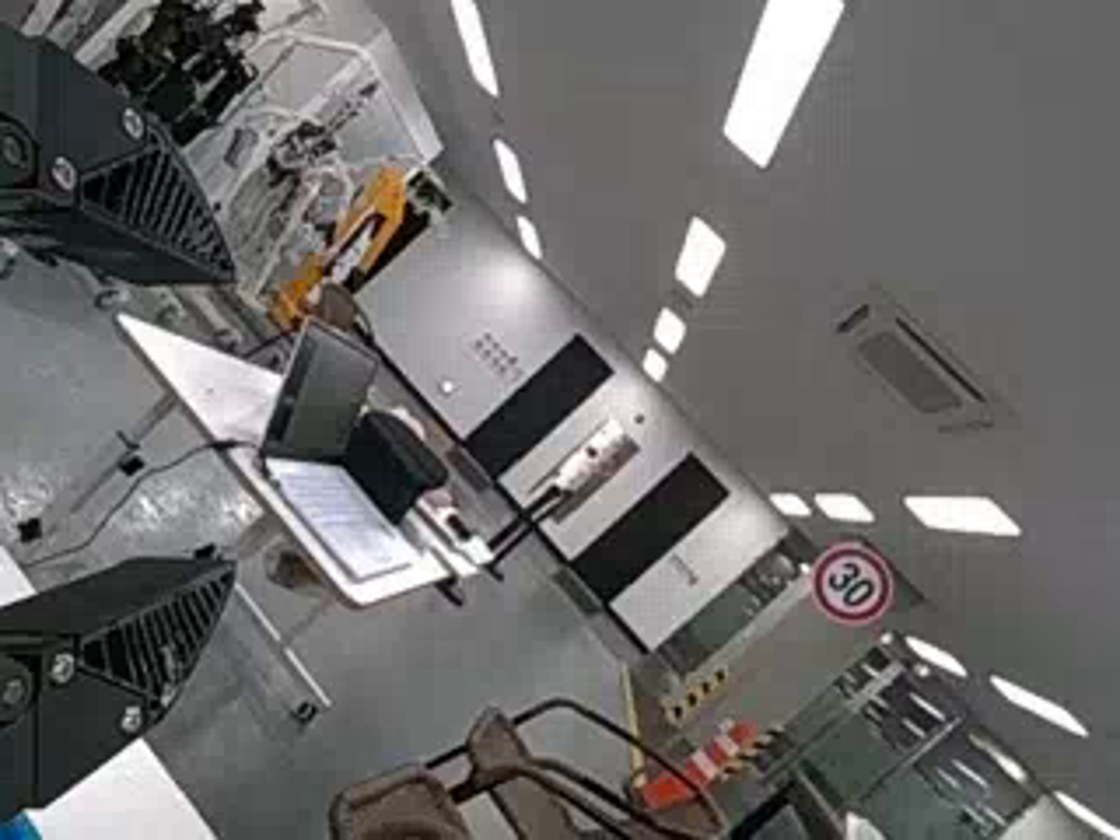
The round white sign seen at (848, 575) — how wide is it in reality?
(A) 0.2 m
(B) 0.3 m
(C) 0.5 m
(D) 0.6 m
C

